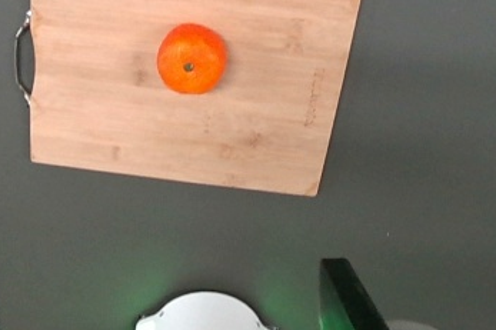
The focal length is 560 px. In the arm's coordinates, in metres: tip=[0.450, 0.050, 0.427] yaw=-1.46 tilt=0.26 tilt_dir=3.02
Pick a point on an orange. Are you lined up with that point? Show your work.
Orange: at (192, 52)
Spot straight below the gripper: (208, 8)
Offset right in the image ≈ -0.013 m
Offset up in the image ≈ -0.030 m
Image right, in the arm's axes = (cos(yaw), sin(yaw)) = (cos(-1.46), sin(-1.46)) = (0.111, -0.994)
Image up, in the arm's axes = (-sin(yaw), cos(yaw)) = (0.994, 0.111)
Move = offset right * image right + offset up * image up = -0.013 * (0.111, -0.994) + (-0.030) * (0.994, 0.111) = (-0.031, 0.010) m
Target = tip + move = (0.450, 0.050) + (-0.031, 0.010) = (0.419, 0.060) m
Distance to move = sqrt((-0.031)^2 + 0.010^2) = 0.033 m
Lined up (within 0.02 m)? 0.033 >= 0.02, so no
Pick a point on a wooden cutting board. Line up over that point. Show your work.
Wooden cutting board: at (255, 133)
Spot straight below the gripper: (208, 8)
Offset right in the image ≈ 0.050 m
Offset up in the image ≈ -0.140 m
Image right, in the arm's axes = (cos(yaw), sin(yaw)) = (cos(-1.46), sin(-1.46)) = (0.111, -0.994)
Image up, in the arm's axes = (-sin(yaw), cos(yaw)) = (0.994, 0.111)
Move = offset right * image right + offset up * image up = 0.050 * (0.111, -0.994) + (-0.140) * (0.994, 0.111) = (-0.134, -0.065) m
Target = tip + move = (0.450, 0.050) + (-0.134, -0.065) = (0.316, -0.015) m
Distance to move = sqrt((-0.134)^2 + (-0.065)^2) = 0.149 m
Lined up already (within 0.02 m)? 0.149 >= 0.02, so no
